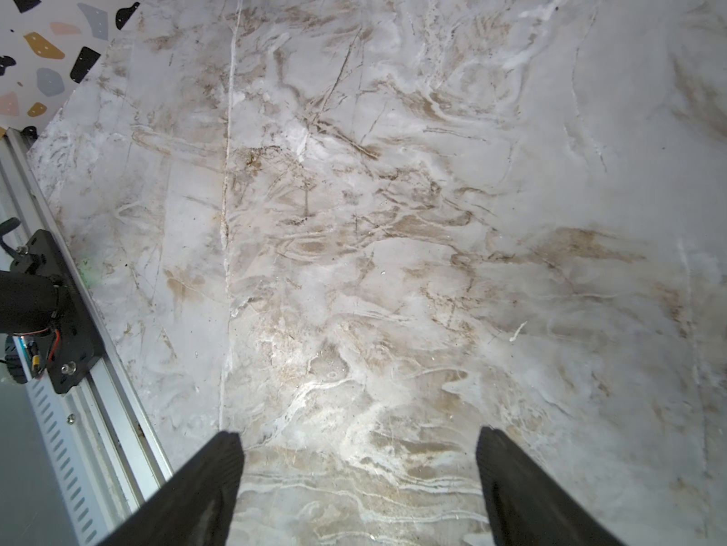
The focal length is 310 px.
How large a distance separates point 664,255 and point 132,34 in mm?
637

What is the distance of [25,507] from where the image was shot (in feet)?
1.08

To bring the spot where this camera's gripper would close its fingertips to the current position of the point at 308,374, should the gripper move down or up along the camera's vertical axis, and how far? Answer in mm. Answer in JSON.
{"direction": "down", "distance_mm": 32}

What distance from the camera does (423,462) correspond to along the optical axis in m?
0.23

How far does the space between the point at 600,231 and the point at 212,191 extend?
0.35 metres

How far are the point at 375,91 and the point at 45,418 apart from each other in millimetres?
489

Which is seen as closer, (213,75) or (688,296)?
(688,296)

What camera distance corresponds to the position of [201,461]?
0.256 ft

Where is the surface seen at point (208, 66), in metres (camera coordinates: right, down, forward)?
(-0.186, -0.230, 0.363)

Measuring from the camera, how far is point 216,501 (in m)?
0.08

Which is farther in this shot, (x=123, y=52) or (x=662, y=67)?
(x=123, y=52)

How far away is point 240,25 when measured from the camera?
0.36m

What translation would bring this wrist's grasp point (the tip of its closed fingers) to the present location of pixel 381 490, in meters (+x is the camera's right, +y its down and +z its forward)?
(0.014, 0.104, 0.139)

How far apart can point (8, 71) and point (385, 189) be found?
1.917 ft

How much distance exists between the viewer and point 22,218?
16.47 inches

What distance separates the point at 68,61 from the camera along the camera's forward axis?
1.515 ft

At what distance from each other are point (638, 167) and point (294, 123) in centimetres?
29.3

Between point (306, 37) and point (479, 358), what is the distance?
34.5cm

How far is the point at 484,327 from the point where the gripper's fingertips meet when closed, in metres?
0.16

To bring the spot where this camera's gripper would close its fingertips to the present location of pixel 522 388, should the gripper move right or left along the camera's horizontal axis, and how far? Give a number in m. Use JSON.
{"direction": "right", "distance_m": 0.113}

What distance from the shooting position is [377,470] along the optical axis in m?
0.24

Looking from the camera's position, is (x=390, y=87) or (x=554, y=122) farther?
(x=390, y=87)

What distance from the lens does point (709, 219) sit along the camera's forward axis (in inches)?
8.06

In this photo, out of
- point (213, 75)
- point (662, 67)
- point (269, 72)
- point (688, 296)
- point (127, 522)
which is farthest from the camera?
point (213, 75)

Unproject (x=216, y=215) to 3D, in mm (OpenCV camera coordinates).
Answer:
(-156, -57, 323)

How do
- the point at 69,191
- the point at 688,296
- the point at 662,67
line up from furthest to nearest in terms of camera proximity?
1. the point at 69,191
2. the point at 662,67
3. the point at 688,296

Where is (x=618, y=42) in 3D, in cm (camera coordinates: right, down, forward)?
(19.8, -16.7, 23.8)
